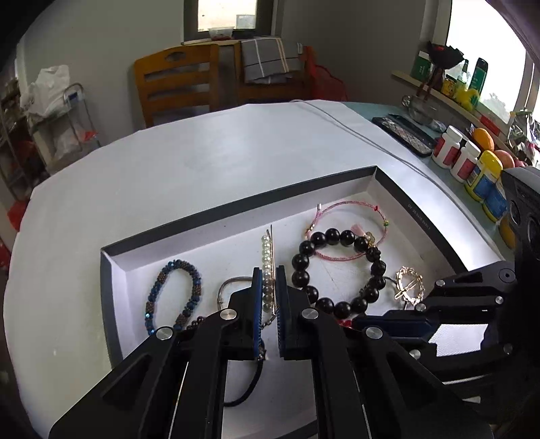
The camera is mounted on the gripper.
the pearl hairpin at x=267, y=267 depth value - 14 centimetres.
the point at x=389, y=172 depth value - 29 centimetres.
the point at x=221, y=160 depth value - 27 centimetres.
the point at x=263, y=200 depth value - 18 centimetres.
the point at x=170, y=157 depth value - 27 centimetres.
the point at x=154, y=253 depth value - 16 centimetres.
